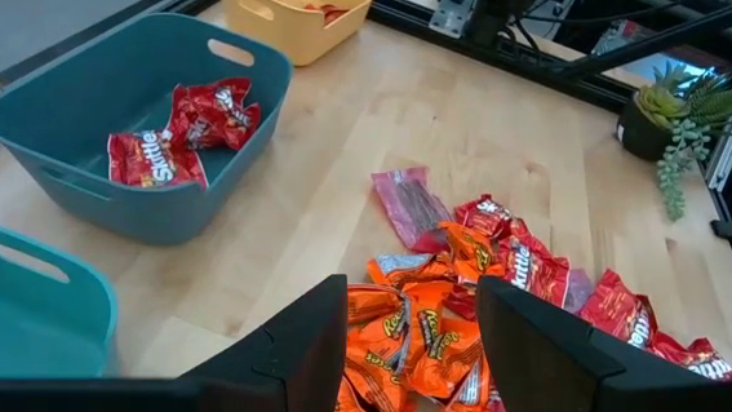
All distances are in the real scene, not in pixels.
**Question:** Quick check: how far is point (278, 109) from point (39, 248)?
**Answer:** 215 mm

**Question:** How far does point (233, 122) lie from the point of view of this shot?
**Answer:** 396 mm

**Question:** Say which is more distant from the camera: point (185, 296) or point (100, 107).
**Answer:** point (100, 107)

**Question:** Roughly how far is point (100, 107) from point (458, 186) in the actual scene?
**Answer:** 339 mm

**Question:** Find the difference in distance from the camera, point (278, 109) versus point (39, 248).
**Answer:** 161 mm

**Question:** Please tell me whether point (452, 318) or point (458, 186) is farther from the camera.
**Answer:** point (458, 186)

